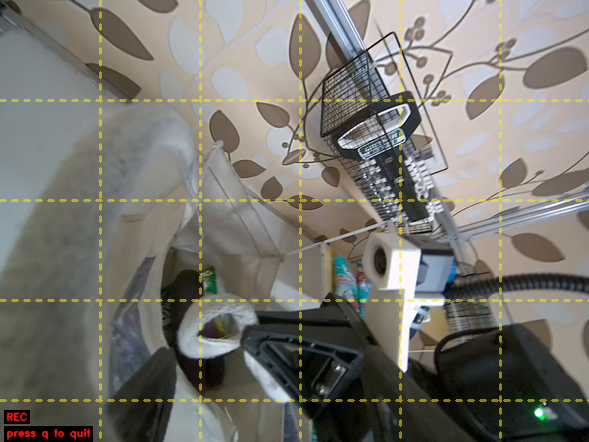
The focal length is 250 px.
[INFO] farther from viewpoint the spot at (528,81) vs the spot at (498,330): the spot at (528,81)
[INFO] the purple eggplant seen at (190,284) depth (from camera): 37 cm
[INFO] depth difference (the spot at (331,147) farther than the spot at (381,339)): 26 cm
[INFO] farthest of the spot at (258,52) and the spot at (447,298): the spot at (258,52)
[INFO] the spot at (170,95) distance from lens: 52 cm
